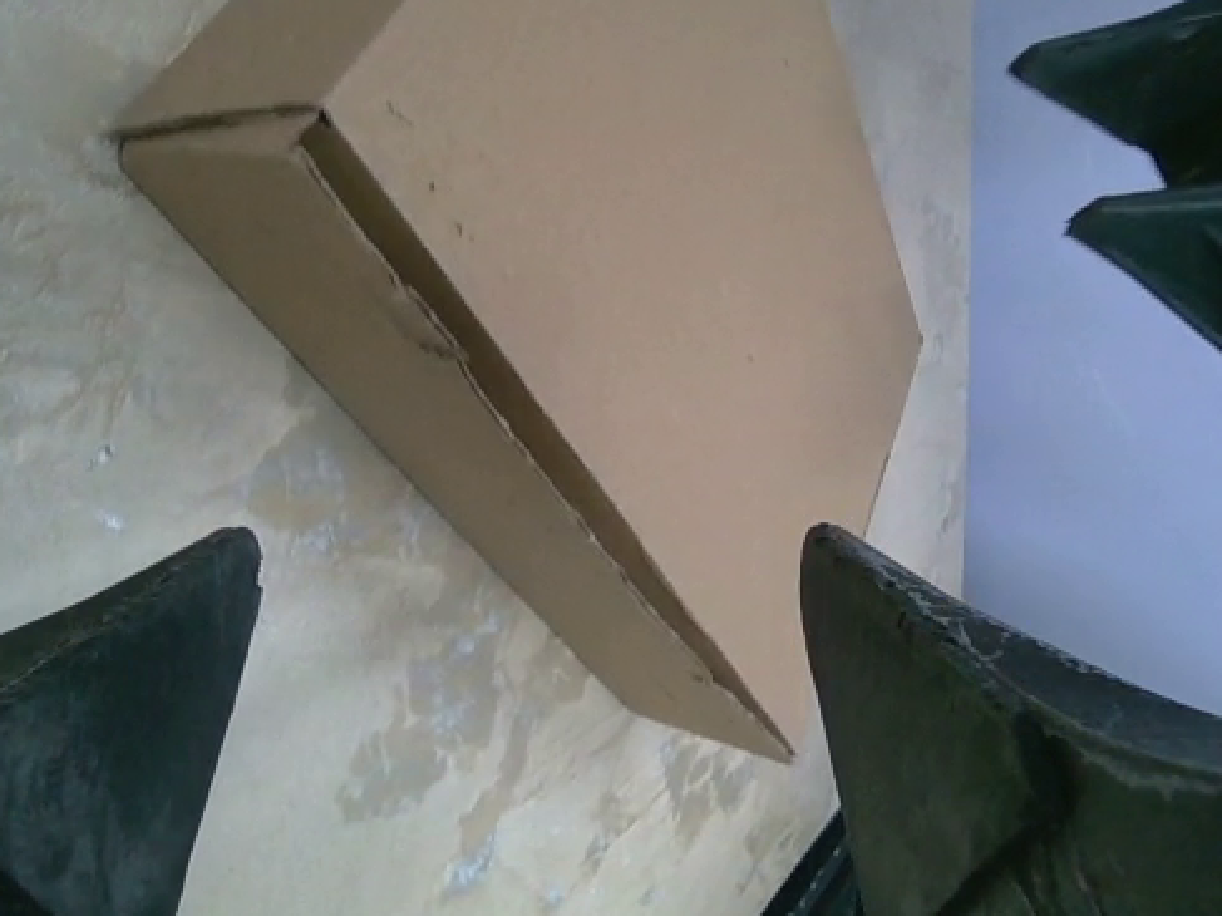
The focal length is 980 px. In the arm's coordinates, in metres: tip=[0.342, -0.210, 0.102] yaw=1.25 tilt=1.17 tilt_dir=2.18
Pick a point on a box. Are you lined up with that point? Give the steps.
Box: at (515, 146)
Going straight down, the gripper lands at: (184, 508)
Error right in the image ≈ 0.025 m
Error up in the image ≈ 0.070 m
Image right, in the arm's axes = (cos(yaw), sin(yaw)) = (cos(1.25), sin(1.25)) = (0.315, 0.949)
Image up, in the arm's axes = (-sin(yaw), cos(yaw)) = (-0.949, 0.315)
Move = error right × image right + error up × image up = 0.025 × (0.315, 0.949) + 0.070 × (-0.949, 0.315) = (-0.059, 0.046) m
Goal = tip + move = (0.342, -0.210) + (-0.059, 0.046) = (0.283, -0.164) m
Distance to move = √((-0.059)² + 0.046²) = 0.075 m
Lined up (within 0.02 m)? 0.075 ≥ 0.02, so no
